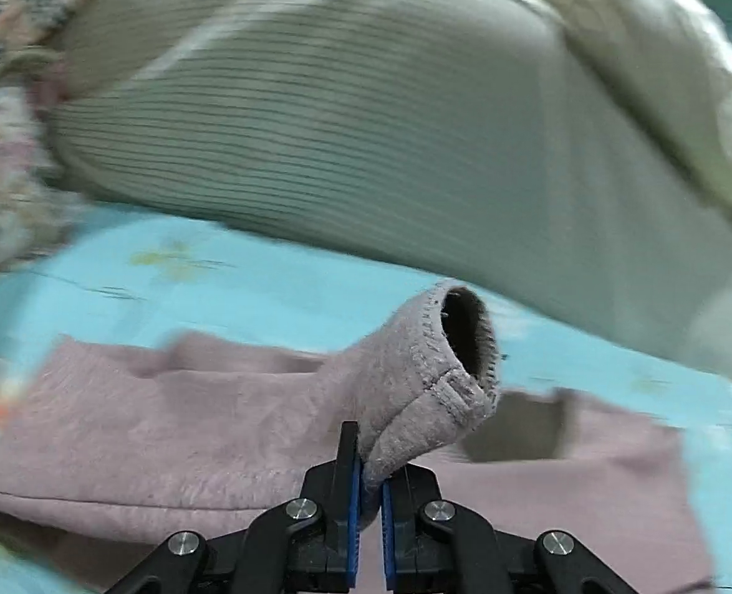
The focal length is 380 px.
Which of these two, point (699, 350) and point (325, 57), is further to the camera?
point (699, 350)

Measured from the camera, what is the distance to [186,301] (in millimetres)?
306

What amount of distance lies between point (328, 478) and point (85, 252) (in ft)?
1.238

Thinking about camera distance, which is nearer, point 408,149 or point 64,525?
point 64,525

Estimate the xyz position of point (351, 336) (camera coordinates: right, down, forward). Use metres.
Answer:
(-0.012, 0.033, 0.321)

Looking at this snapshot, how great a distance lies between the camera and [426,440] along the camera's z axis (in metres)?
0.100

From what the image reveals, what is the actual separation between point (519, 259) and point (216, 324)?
35.1cm

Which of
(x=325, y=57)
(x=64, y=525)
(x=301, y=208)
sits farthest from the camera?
(x=301, y=208)

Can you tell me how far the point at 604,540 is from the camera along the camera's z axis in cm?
21.0

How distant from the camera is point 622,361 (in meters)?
0.408

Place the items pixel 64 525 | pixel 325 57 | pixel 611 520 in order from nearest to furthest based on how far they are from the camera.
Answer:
1. pixel 64 525
2. pixel 611 520
3. pixel 325 57

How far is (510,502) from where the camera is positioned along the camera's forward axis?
22.4cm

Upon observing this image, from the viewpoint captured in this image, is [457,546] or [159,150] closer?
[457,546]

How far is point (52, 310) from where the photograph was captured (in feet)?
0.848

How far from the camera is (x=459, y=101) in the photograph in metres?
0.369

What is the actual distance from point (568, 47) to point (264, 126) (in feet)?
1.169

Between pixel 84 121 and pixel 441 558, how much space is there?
55.1cm

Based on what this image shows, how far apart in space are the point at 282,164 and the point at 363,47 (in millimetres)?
162

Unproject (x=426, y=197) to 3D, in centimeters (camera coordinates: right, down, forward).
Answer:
(6.8, -11.4, 42.4)

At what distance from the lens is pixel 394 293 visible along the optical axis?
0.377 m

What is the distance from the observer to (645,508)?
0.239 m

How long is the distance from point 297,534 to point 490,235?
0.420 metres

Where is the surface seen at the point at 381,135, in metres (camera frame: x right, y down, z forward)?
(0.016, -0.176, 0.395)
